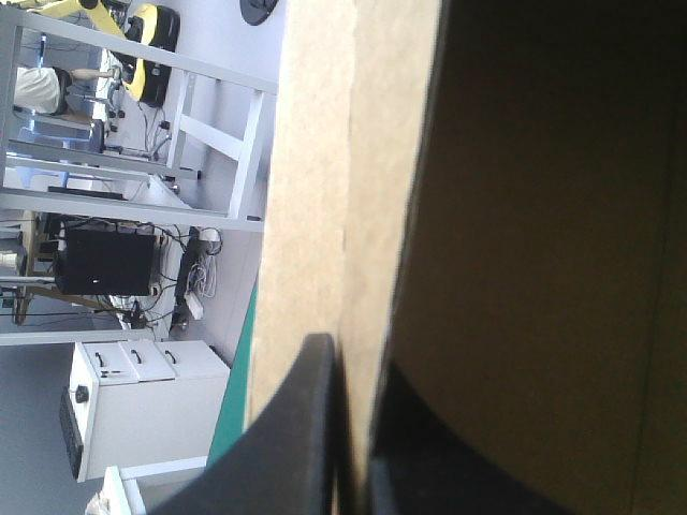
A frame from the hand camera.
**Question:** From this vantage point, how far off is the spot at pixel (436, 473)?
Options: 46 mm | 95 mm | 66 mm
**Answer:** 66 mm

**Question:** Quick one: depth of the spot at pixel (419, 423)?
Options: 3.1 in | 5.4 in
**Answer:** 3.1 in

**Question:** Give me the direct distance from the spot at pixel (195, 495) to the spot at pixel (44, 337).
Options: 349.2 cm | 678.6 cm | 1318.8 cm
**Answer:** 349.2 cm

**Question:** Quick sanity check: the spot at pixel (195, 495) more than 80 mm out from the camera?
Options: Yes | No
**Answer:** No

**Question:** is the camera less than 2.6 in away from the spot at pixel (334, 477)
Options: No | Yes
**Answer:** No

